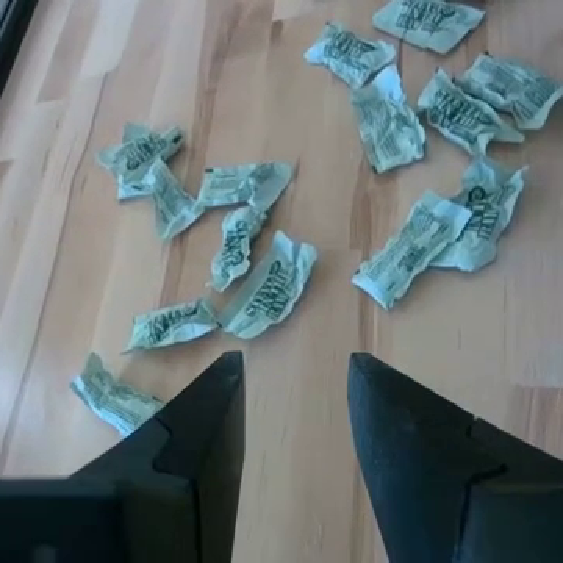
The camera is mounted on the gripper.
Q: With the photo rotated by two full turns, is the green-white paper packet at <263, 304> to the right or left of the pale green packet at <352, 55>?
A: left
Q: If this image were projected onto a thin screen and watched from in front of the screen, would the pale green packet at <352, 55> appear to the right or left of the green-white paper packet at <263, 304>?
A: right
Q: Treated as a south-up map, would the pale green packet at <352, 55> lie to the south of the green-white paper packet at <263, 304>?
A: yes
